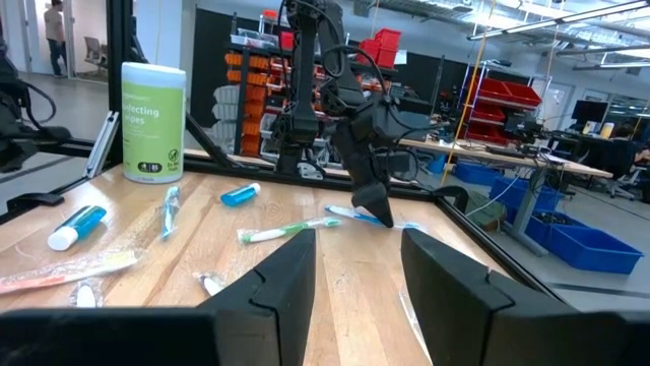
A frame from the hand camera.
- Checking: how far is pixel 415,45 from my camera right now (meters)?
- 4.99 meters
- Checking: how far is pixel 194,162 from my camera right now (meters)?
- 0.73 meters
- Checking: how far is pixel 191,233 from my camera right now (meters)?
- 0.48 meters
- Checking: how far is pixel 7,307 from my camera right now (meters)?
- 0.30 meters
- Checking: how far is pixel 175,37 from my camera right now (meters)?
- 4.19 meters
